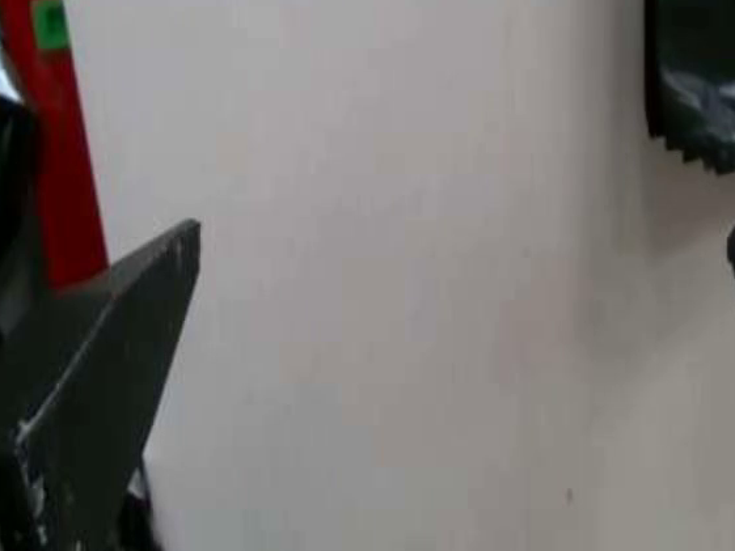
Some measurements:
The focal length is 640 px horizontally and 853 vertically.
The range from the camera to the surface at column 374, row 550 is 558 mm.
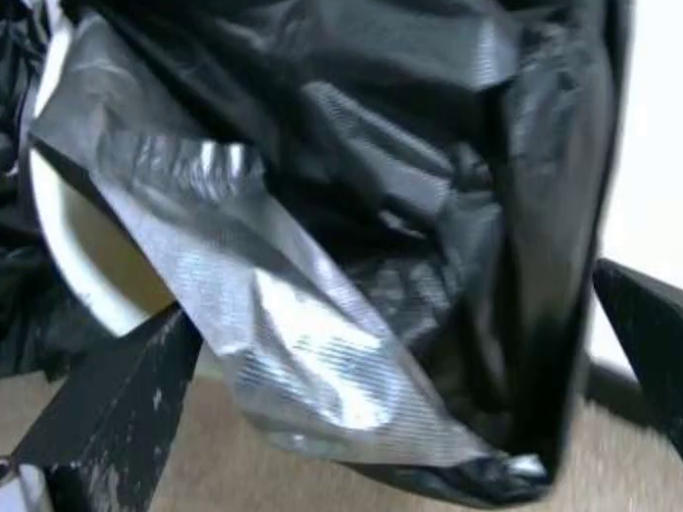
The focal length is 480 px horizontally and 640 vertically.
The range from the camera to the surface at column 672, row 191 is 466 mm.
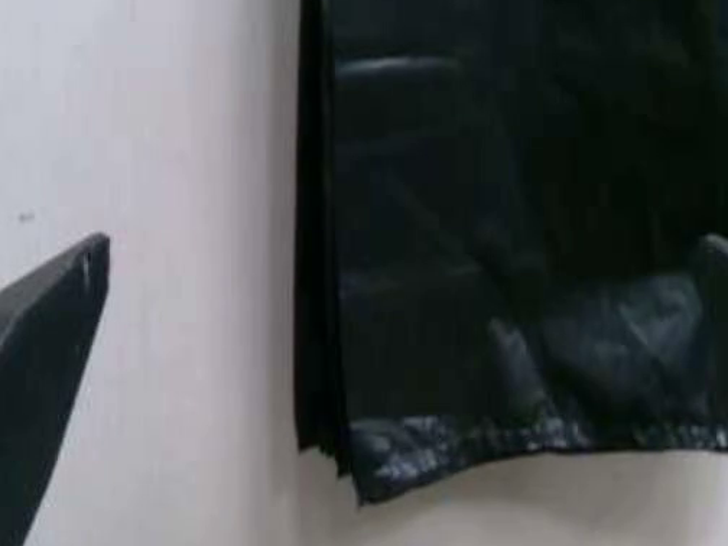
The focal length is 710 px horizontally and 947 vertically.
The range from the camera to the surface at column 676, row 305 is 397 mm.
